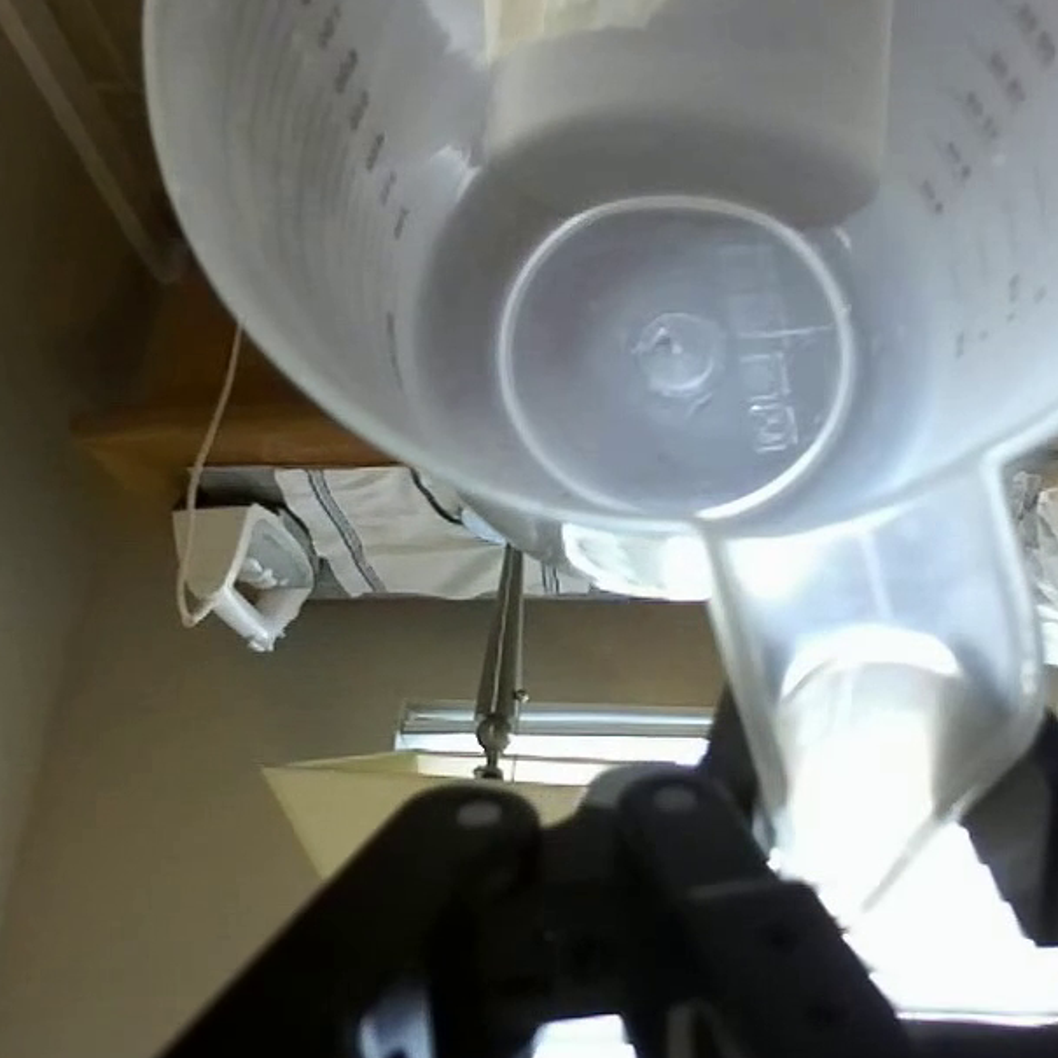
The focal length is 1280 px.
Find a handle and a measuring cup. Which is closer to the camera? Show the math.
Handle: pixel (873, 609), depth ≈ 15.1 cm
Measuring cup: pixel (702, 219), depth ≈ 22.8 cm
Compare the depths: 15.1 < 22.8
Closer: handle
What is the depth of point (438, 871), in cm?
11.4
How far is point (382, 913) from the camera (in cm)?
10.7
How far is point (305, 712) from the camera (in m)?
1.757
